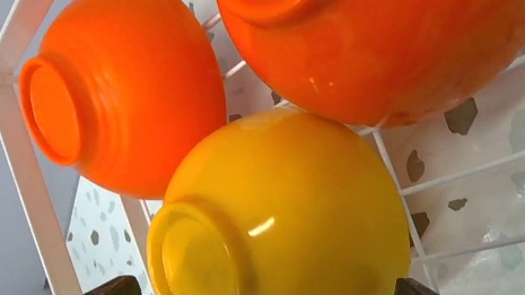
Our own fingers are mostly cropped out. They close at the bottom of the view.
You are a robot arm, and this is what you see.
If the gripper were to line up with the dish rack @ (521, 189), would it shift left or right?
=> right
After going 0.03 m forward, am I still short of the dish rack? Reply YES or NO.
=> YES
